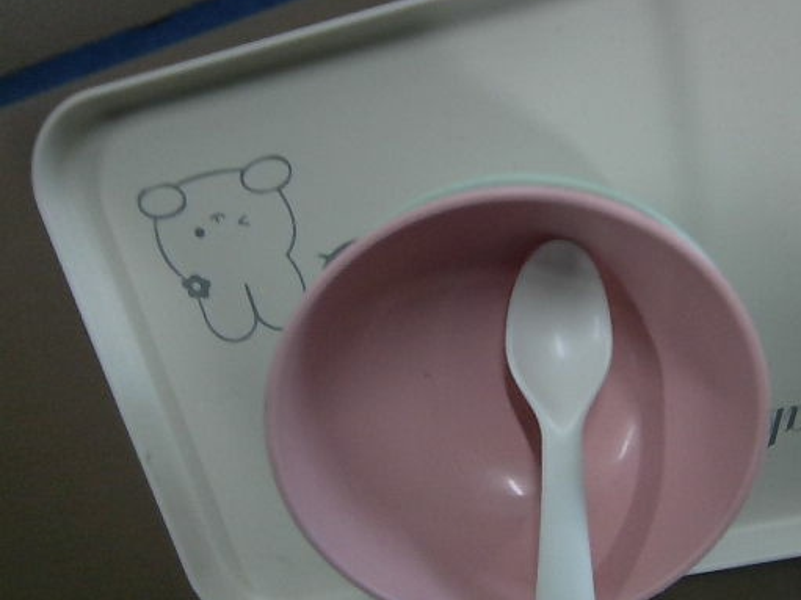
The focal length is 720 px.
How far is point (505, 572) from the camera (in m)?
0.23
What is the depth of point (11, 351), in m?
0.29
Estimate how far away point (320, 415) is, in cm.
20.9
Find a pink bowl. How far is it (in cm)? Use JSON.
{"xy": [405, 437], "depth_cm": 23.2}
